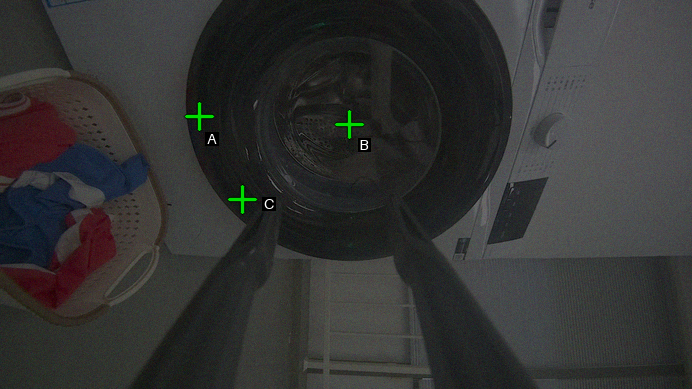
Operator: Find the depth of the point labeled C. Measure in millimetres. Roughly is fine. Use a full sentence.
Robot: The range from the camera to the point labeled C is 478 millimeters.
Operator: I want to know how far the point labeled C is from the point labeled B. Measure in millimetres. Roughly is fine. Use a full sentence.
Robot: The point labeled C and the point labeled B sit about 237 millimeters from each other.
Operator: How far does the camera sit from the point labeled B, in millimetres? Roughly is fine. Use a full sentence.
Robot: The depth of the point labeled B is 488 millimeters.
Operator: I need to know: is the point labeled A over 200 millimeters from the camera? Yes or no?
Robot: yes
